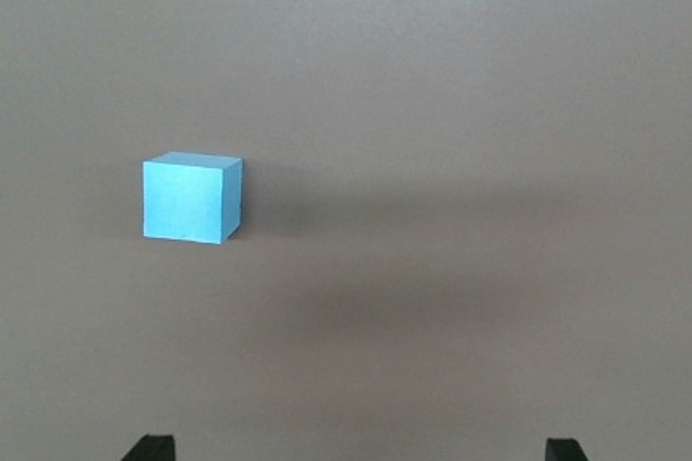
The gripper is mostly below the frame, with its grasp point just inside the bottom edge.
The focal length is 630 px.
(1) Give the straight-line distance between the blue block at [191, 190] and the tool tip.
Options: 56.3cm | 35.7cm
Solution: 35.7cm
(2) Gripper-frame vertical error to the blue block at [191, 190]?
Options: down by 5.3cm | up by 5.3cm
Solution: up by 5.3cm
